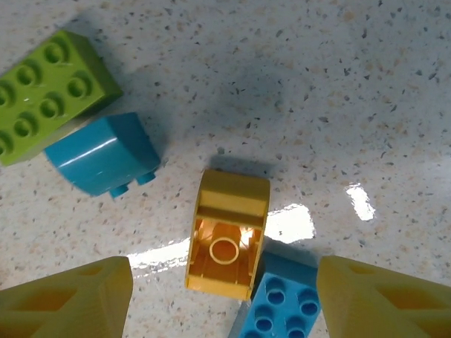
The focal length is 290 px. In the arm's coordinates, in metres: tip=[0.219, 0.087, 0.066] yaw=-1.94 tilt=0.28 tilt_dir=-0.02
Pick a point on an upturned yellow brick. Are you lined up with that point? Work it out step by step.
Upturned yellow brick: pixel (227, 235)
Spot straight below the gripper: (231, 227)
Gap right in the image ≈ -0.001 m
Gap up in the image ≈ -0.005 m
Image right, in the arm's axes = (cos(yaw), sin(yaw)) = (cos(-1.94), sin(-1.94)) = (-0.361, -0.933)
Image up, in the arm's axes = (-sin(yaw), cos(yaw)) = (0.933, -0.361)
Move = gap right × image right + gap up × image up = -0.001 × (-0.361, -0.933) + (-0.005) × (0.933, -0.361) = (-0.004, 0.003) m
New position = tip + move = (0.219, 0.087) + (-0.004, 0.003) = (0.215, 0.090) m
Distance to move = √((-0.004)² + 0.003²) = 0.005 m
Lined up (within 0.02 m)? 0.005 < 0.02, so yes
